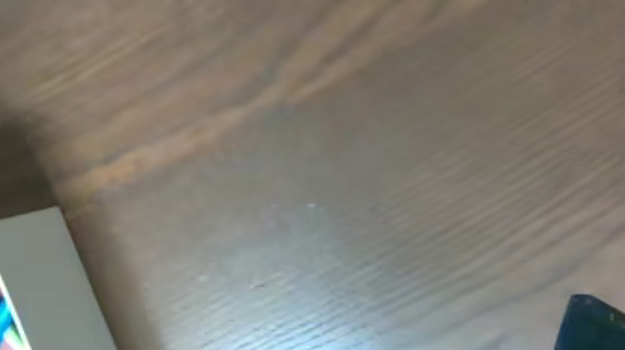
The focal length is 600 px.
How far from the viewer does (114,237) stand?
0.384 metres

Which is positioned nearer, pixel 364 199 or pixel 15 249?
pixel 15 249

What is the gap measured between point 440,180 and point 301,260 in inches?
3.84

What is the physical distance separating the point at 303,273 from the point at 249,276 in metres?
0.034

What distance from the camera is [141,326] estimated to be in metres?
0.386

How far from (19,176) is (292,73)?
0.193 m

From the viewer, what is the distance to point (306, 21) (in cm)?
37.1

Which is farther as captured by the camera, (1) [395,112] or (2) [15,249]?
(1) [395,112]

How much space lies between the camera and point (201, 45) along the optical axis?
37.5 cm

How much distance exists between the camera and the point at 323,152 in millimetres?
375

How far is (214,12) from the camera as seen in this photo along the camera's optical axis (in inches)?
14.72

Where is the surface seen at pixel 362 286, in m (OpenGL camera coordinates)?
(0.029, -0.067, -0.378)

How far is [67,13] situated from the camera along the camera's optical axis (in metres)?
0.378

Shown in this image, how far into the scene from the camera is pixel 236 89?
37.6 cm

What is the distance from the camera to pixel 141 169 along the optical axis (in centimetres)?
38.1

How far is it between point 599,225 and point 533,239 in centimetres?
3.9

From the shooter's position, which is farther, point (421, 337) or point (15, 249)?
point (421, 337)

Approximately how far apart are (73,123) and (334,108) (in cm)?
17.1

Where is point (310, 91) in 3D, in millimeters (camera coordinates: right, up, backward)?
(-2, 52, -374)

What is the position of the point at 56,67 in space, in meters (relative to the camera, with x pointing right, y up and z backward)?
(-0.170, 0.071, -0.380)

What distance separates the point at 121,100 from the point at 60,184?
6.9 cm
